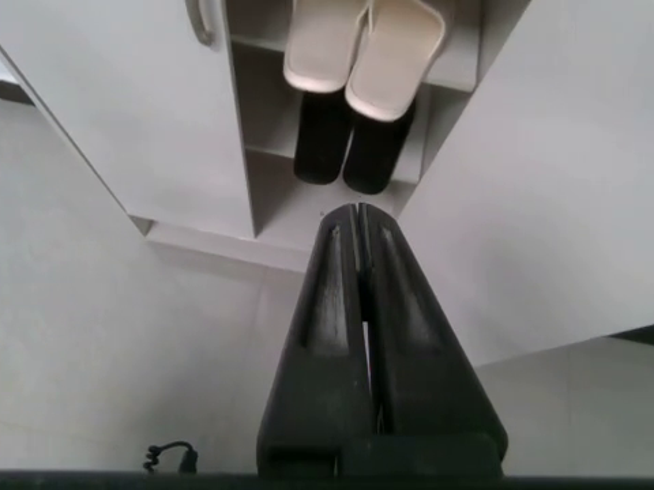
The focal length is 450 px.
Q1. What's the camera depth reading for the floor at (29, 313) in mm?
A1. about 912 mm

Q2. Camera-to-surface at (87, 311) range in mm?
A2. about 923 mm

Q3. What's the camera depth reading for the surface at (91, 350) in mm?
A3. about 904 mm

Q4. From this vantage point, how far off is the surface at (68, 381) in mm?
A4. about 892 mm

Q5. Checking: how far is the surface at (19, 199) from my camera right now in mm?
A5. about 1007 mm

